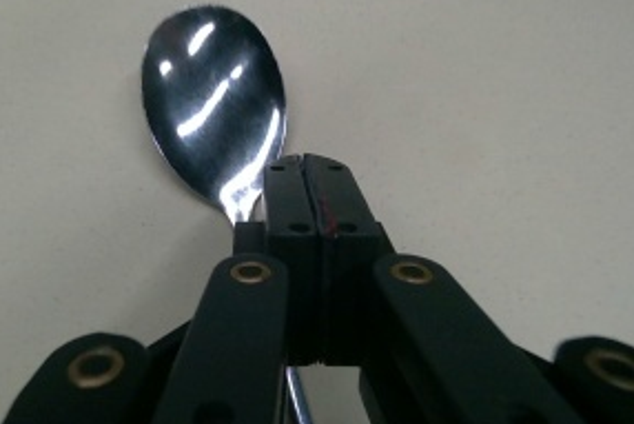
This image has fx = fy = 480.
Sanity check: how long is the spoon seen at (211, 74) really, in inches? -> 2 in
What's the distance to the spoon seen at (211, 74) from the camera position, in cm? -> 11 cm
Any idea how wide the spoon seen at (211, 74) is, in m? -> 0.03 m
